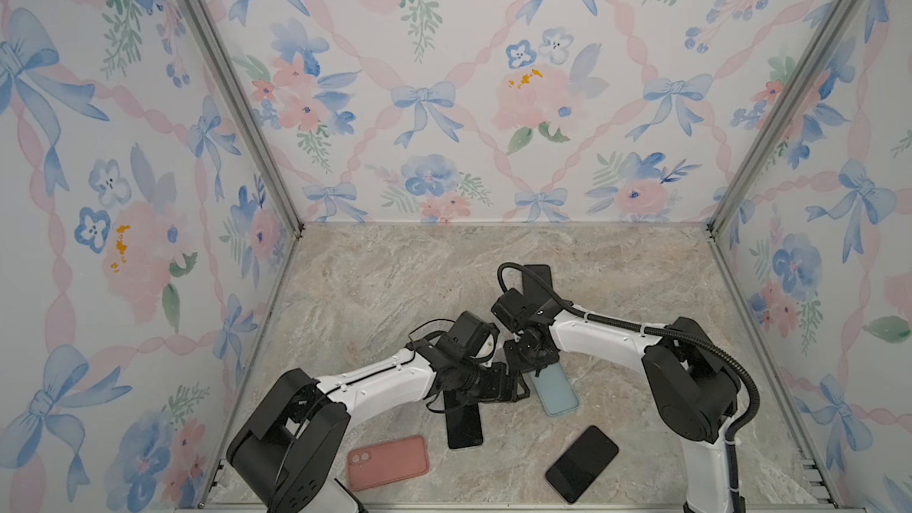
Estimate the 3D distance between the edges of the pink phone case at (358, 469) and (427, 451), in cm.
13.4
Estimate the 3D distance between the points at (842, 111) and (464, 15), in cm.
75.0
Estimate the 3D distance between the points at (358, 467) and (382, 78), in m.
0.80
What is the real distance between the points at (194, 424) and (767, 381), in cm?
118.0
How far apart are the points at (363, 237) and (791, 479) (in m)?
1.09
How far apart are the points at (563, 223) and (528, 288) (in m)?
0.27
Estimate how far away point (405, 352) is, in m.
0.63
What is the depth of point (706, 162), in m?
1.11
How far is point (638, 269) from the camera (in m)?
1.14
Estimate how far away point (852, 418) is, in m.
0.81
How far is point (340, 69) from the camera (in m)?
0.93
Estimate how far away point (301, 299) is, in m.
1.08
